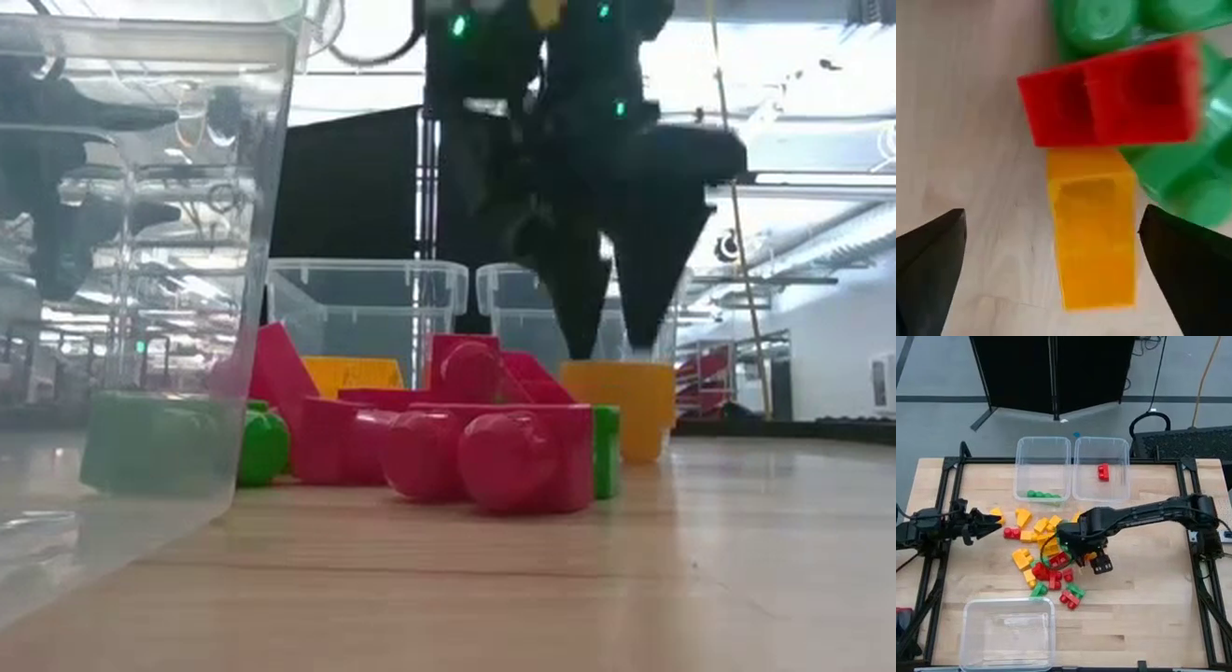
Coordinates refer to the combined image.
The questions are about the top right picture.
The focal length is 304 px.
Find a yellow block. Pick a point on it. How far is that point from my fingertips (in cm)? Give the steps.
Where the fingertips would meet: pixel (1053, 221), depth ≈ 10.9 cm
Yellow block: pixel (1091, 224), depth ≈ 10.6 cm
Forward = object depth - fingertip depth = 10.6 - 10.9 = -0.3 cm
Right of the fingertips ≈ 1.3 cm
Down from the fingertips ≈ 0.1 cm
Straight-line distance = √(forward² + right² + down²) = √((-0.3)² + 1.3² + 0.1²) = 1.3 cm
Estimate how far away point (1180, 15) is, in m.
0.109
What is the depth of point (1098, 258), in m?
0.110
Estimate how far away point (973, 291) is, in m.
0.199
